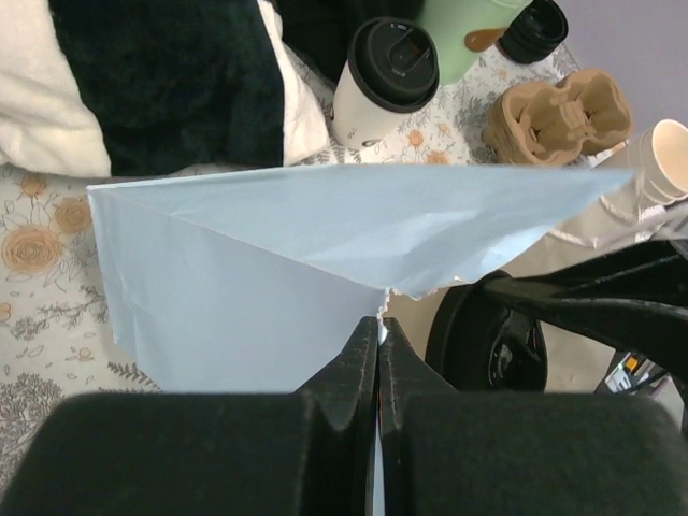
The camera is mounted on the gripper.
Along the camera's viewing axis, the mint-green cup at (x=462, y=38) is 50.2 centimeters out.
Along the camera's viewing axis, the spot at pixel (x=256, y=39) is 38.0 centimeters out.
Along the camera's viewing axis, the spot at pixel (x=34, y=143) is 35.7 centimeters out.
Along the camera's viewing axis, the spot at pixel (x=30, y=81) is 31.4 centimeters out.
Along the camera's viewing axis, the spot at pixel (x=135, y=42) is 32.9 centimeters out.
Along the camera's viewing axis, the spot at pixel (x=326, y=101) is 51.9 centimeters out.
